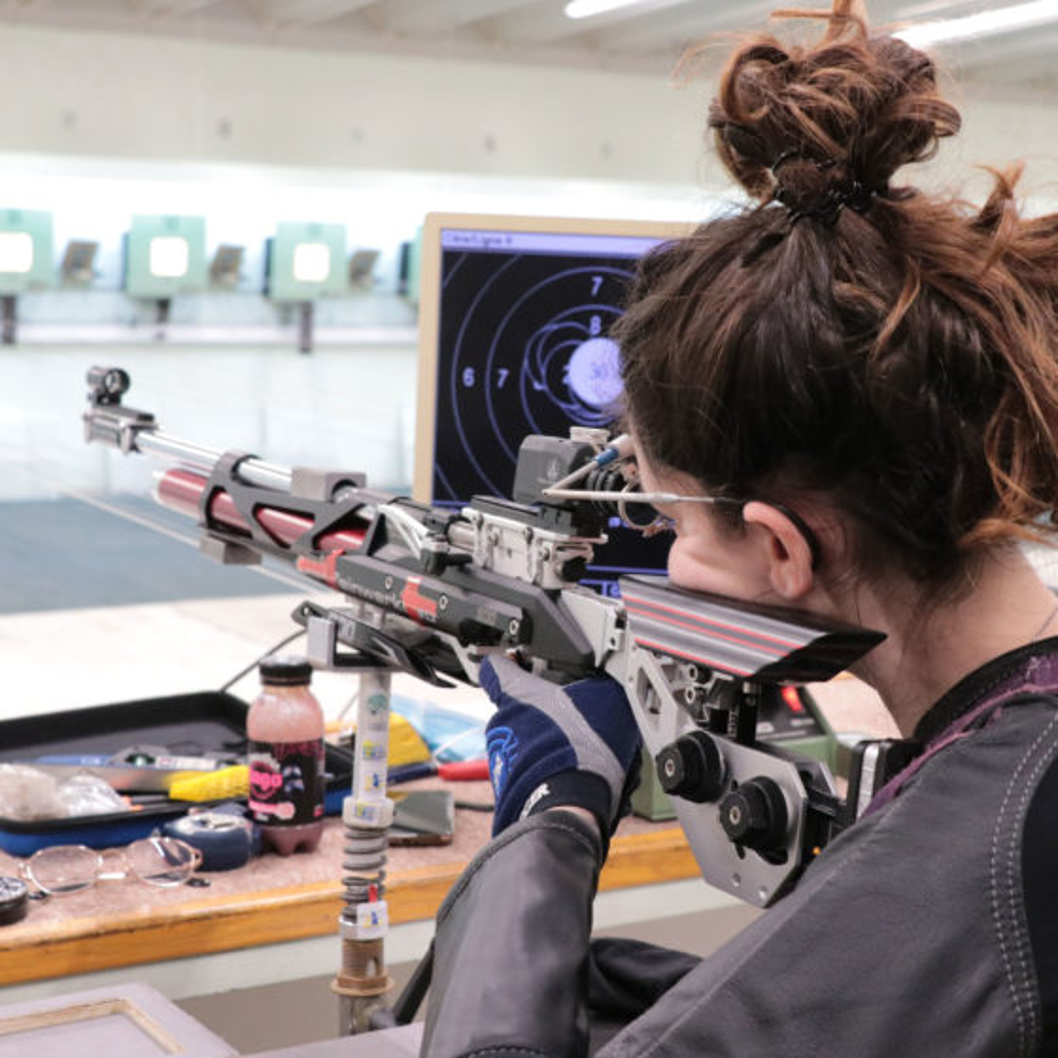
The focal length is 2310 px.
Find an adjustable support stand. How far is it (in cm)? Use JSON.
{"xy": [363, 834], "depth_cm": 206.1}
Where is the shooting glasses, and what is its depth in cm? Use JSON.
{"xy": [647, 503], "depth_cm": 171.7}
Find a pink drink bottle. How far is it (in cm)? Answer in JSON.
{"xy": [286, 756], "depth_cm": 217.8}
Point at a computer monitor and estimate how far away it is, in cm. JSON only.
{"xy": [524, 354], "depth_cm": 249.9}
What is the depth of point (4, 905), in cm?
201.1
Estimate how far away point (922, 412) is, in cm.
146.4
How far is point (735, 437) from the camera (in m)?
1.500
